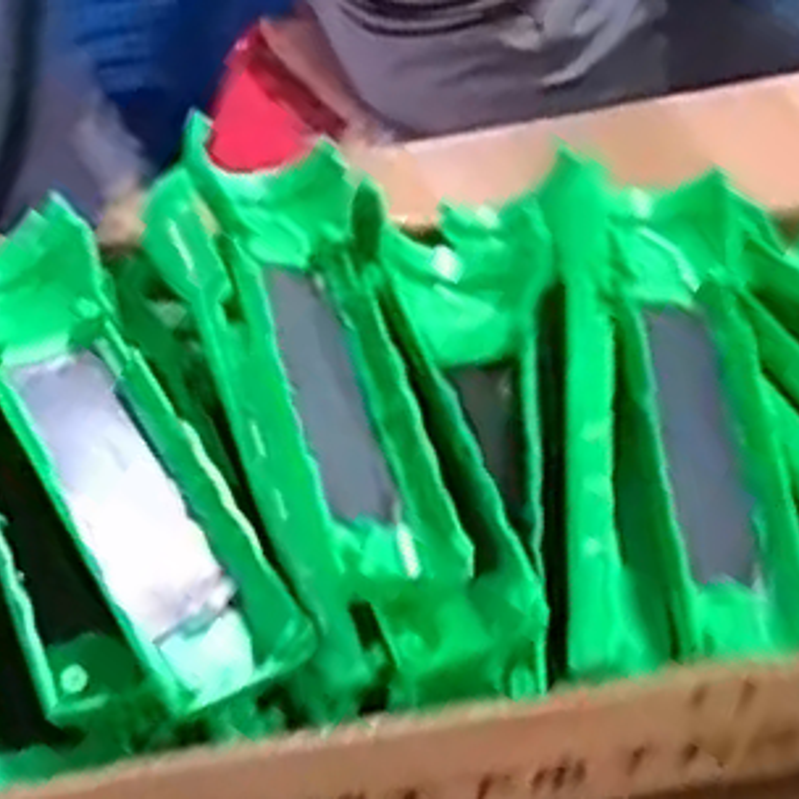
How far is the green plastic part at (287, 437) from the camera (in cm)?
42.6
